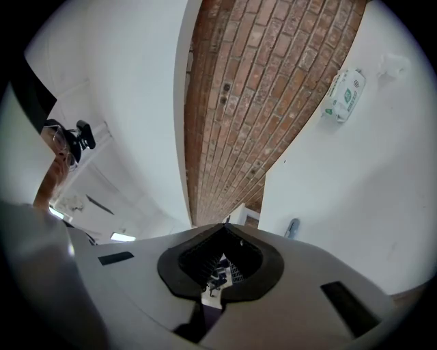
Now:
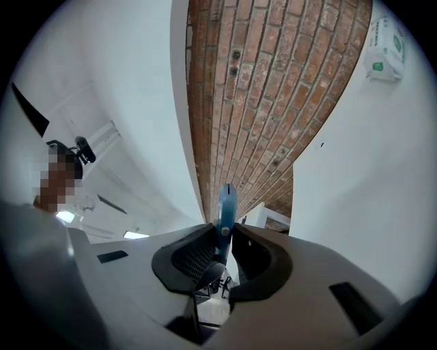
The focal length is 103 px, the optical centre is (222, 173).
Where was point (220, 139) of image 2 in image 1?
[209, 151]
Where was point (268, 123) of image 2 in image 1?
[247, 142]
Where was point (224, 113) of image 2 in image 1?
[213, 131]
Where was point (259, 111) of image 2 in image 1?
[240, 133]
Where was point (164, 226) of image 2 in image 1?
[150, 228]
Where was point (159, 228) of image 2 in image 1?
[145, 230]
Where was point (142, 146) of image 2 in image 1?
[135, 150]
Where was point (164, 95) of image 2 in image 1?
[165, 113]
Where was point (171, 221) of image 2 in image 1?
[157, 222]
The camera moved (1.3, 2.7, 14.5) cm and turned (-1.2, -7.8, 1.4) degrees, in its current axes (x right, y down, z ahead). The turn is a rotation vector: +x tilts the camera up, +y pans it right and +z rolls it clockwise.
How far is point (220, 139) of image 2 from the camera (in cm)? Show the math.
Match in image 1: (209, 151)
Lens distortion: small
Corrected for the turn = (209, 151) rotated by (1.2, 7.8, -1.4) degrees = (223, 149)
Shift in y = 149 - 139 = 10 px
Pixels from centre = 149 - 173 = -24 px
Depth = (focal length * move down - pixels from centre * move ahead) / shift = (103 * 2.7 - (-24) * 14.5) / 10 = (278.1 - (-348)) / 10 = 626.1 / 10 = 62.6 cm
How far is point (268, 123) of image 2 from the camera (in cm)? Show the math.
Match in image 1: (247, 142)
Lens distortion: too large to triangulate
Estimated depth: about 43.4 cm
